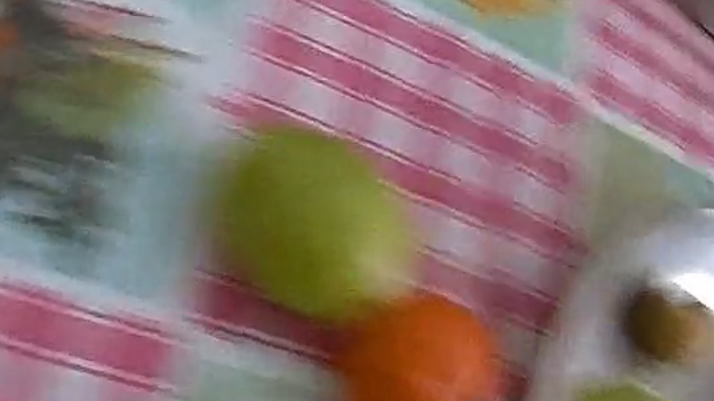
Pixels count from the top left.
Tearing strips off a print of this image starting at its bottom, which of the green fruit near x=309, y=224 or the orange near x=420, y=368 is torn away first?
the orange
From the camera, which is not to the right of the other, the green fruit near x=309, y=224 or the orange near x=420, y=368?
the green fruit
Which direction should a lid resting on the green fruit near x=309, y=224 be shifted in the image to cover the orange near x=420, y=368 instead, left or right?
right
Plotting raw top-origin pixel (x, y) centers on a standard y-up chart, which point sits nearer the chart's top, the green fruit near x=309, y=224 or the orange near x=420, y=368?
the orange
